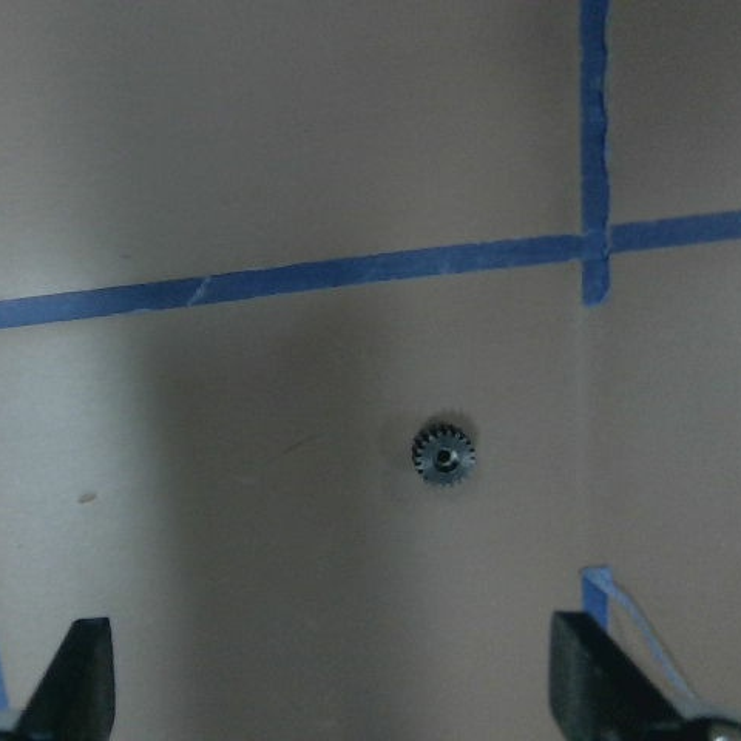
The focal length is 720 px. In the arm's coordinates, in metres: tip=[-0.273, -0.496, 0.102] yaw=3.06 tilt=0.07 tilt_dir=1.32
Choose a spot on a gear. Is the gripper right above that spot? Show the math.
Gear: pixel (443, 454)
Going straight down, the gripper lands at: (309, 470)
Offset right in the picture ≈ 0.050 m
Offset up in the picture ≈ 0.006 m
Picture right, in the arm's axes = (cos(yaw), sin(yaw)) = (cos(3.06), sin(3.06)) = (-0.997, 0.082)
Picture up, in the arm's axes = (-sin(yaw), cos(yaw)) = (-0.082, -0.997)
Move = offset right × picture right + offset up × picture up = 0.050 × (-0.997, 0.082) + 0.006 × (-0.082, -0.997) = (-0.050, -0.002) m
New position = tip + move = (-0.273, -0.496) + (-0.050, -0.002) = (-0.323, -0.498) m
Length of the move = √((-0.050)² + (-0.002)²) = 0.050 m
Lined up (within 0.02 m)? 0.050 ≥ 0.02, so no
